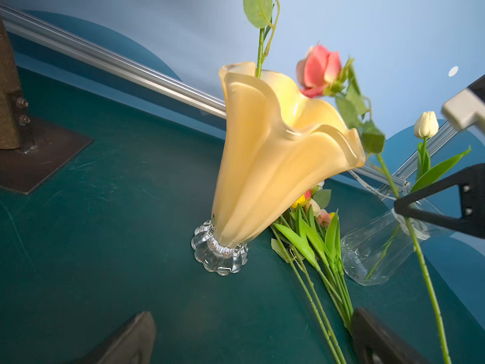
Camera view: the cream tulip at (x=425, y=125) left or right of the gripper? Right.
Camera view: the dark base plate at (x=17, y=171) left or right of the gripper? Left.
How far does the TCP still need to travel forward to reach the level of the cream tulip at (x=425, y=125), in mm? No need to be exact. 301 millimetres.
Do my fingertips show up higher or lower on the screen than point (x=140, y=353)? Higher.
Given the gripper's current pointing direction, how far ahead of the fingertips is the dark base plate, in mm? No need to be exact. 170 millimetres.
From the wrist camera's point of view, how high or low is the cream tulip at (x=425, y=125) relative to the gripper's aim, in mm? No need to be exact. 27 millimetres up.
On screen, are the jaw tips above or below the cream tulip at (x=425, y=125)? Below.
